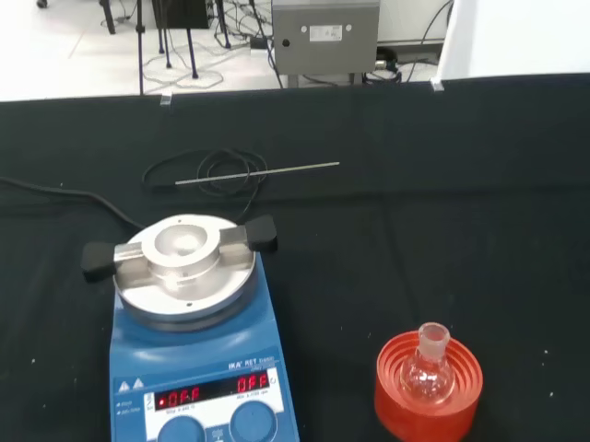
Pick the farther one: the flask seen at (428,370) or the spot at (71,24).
Ranking the flask seen at (428,370) and the spot at (71,24) by depth, the farther comes out as the spot at (71,24).
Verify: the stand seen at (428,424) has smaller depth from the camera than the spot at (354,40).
yes
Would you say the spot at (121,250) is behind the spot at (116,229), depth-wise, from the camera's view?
no
